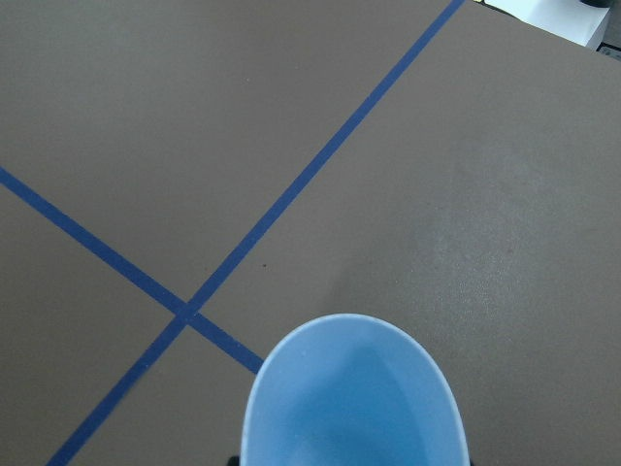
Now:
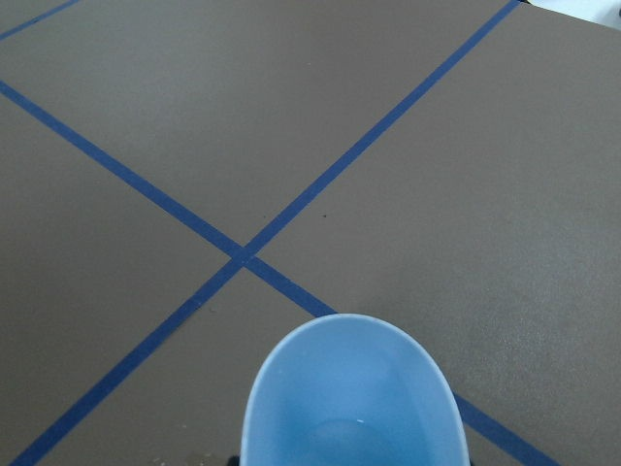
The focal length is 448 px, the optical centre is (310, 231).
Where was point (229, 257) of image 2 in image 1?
[173, 315]
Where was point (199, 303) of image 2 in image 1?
[147, 366]
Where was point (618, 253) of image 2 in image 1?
[531, 297]
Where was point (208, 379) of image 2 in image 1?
[159, 443]
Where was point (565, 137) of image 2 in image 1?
[495, 168]
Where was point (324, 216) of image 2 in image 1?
[264, 265]
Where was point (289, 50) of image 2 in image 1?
[227, 62]
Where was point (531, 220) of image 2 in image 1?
[456, 264]
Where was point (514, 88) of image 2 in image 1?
[452, 110]
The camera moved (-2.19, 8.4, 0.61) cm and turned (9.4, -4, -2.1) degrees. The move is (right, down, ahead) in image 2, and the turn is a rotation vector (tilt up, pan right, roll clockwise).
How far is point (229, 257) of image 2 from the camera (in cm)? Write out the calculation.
Same point in image 1: (173, 315)
Lens distortion: small
Corrected for the turn = (173, 315) rotated by (-9.4, 4, 2.1) degrees = (197, 387)
Parallax in y = 387 - 257 = 130 px
Pixels from centre = 387 - 231 = 156 px
Depth = (focal length * move down - pixels from centre * move ahead) / parallax = (448 * 8.4 - 156 * 0.61) / 130 = (3763.2 - 95.16) / 130 = 3668.04 / 130 = 28.2 cm
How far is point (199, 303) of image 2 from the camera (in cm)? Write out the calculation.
Same point in image 1: (147, 366)
Lens distortion: small
Corrected for the turn = (147, 366) rotated by (-9.4, 4, 2.1) degrees = (166, 441)
Parallax in y = 441 - 303 = 138 px
Pixels from centre = 441 - 231 = 210 px
Depth = (focal length * move down - pixels from centre * move ahead) / parallax = (448 * 8.4 - 210 * 0.61) / 138 = (3763.2 - 128.1) / 138 = 3635.1 / 138 = 26.3 cm
